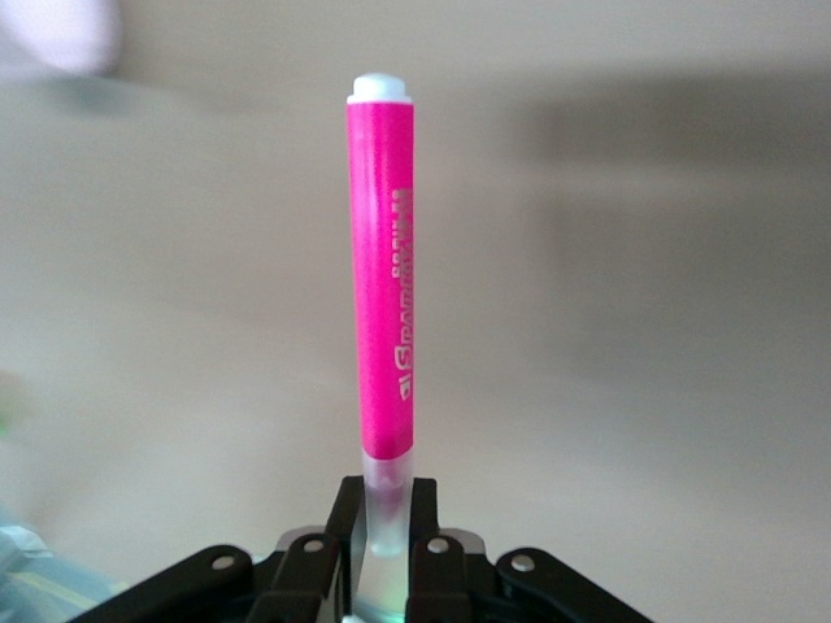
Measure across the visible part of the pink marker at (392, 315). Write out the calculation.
Real size: about 1.4 cm
Edges: (356, 315), (413, 315)
Apparent size = 413 - 356 = 57 px
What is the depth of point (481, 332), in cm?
28.5
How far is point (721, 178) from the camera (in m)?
0.200
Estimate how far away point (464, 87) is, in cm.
21.8
